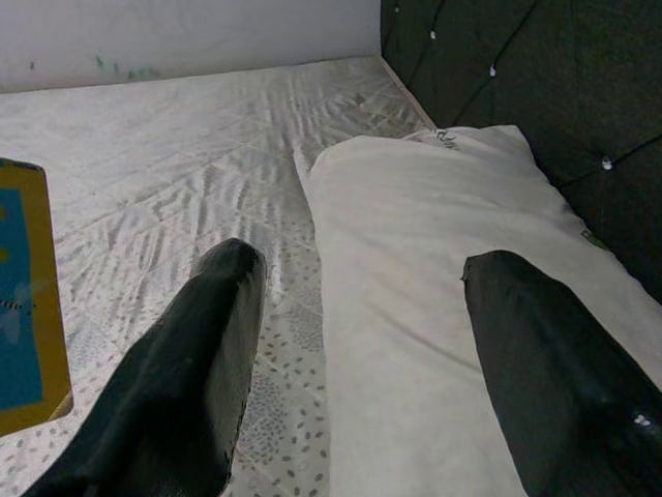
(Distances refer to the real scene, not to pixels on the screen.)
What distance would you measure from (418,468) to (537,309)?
0.263 meters

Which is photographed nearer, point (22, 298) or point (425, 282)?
point (22, 298)

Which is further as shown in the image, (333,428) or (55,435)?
(55,435)

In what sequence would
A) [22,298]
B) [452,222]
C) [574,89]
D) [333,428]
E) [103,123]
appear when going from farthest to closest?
1. [103,123]
2. [574,89]
3. [452,222]
4. [333,428]
5. [22,298]

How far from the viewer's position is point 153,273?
24.60 inches

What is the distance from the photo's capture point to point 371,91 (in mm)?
1056

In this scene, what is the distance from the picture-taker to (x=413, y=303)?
0.371 metres

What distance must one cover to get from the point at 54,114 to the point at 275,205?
752 mm

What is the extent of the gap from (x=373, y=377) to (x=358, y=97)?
833 millimetres

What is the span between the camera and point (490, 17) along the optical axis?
0.644 m

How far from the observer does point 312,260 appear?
0.634 meters

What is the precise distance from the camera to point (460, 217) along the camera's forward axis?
0.426 meters

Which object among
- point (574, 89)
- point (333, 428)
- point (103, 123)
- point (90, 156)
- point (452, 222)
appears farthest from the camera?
point (103, 123)

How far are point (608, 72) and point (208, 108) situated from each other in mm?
865

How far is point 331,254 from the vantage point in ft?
1.598

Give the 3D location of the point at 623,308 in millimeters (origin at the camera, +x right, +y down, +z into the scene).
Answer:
(233, 50, 336)

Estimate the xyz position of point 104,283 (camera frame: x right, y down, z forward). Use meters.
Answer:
(-0.327, 0.055, 0.615)

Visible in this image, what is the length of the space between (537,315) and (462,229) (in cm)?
35.5

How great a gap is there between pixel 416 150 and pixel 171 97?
821 millimetres

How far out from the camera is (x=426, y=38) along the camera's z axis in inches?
35.29

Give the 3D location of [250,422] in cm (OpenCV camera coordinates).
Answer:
(-8.4, 18.8, 44.9)

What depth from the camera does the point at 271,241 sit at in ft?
2.194

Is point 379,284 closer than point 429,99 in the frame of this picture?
Yes
